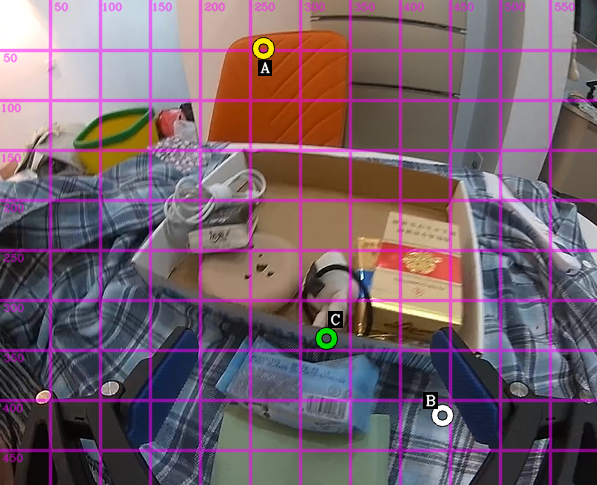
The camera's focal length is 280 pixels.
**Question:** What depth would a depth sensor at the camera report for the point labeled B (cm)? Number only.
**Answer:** 12.5

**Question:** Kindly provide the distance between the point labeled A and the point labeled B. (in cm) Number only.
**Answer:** 68.4

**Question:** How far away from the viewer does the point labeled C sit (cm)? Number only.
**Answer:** 14.6

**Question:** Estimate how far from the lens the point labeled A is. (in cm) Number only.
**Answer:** 51.5

